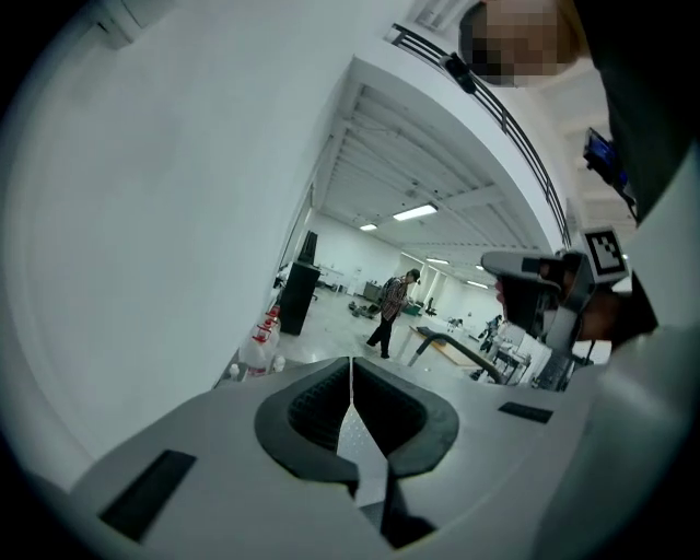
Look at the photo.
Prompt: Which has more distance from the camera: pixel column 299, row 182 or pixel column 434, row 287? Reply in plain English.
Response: Of pixel column 434, row 287 and pixel column 299, row 182, the one farther from the camera is pixel column 434, row 287.

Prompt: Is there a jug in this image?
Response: Yes

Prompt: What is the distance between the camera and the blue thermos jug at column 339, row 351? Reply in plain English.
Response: I don't see a blue thermos jug.

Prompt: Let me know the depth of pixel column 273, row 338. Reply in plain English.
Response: The camera sees pixel column 273, row 338 at a depth of 1.43 metres.

